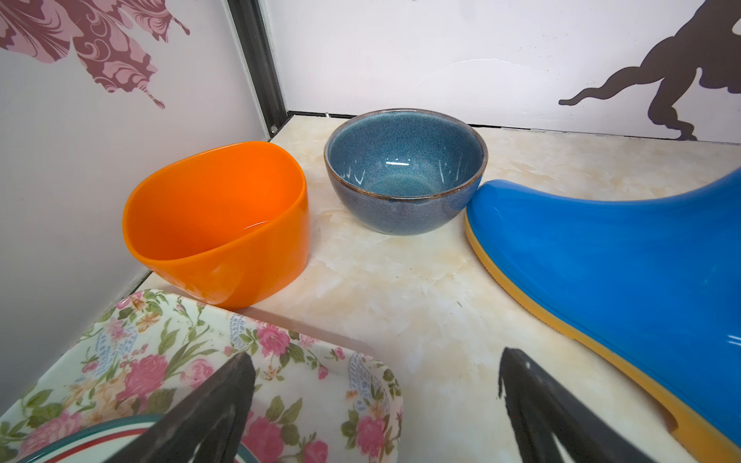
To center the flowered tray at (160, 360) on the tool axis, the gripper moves 14.2 centimeters to the left and 6.8 centimeters down.
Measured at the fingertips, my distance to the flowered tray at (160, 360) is 16.6 centimeters.
